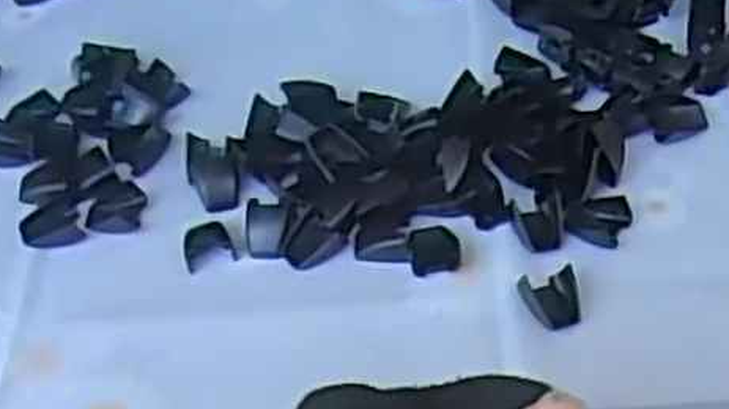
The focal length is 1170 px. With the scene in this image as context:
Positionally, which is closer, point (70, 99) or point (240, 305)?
point (240, 305)

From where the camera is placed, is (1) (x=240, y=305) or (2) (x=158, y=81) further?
(2) (x=158, y=81)

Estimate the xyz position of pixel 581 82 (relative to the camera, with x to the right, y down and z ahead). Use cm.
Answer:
(9.1, -5.1, 48.6)

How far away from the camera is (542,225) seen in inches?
17.22

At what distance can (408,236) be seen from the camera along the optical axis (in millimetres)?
443

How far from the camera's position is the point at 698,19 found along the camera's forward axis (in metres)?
0.49

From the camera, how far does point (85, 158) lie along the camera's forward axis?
1.610 feet

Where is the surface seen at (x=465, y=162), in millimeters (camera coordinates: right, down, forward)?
(39, -16, 452)

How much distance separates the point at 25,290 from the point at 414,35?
0.20 m

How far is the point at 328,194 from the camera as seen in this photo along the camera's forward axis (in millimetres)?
459

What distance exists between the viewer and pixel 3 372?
1.414 feet

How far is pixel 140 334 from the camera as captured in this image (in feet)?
1.43

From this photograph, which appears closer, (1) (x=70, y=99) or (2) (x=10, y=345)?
(2) (x=10, y=345)

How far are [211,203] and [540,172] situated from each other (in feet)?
0.43

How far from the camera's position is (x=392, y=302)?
43.3 centimetres

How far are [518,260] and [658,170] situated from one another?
7.0 centimetres

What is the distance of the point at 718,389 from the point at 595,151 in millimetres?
104

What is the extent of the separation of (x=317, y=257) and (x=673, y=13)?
189 mm

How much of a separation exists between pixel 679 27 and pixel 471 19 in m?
0.09

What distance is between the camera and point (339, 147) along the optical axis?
46.6cm

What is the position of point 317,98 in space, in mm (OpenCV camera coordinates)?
(-19, -44, 487)
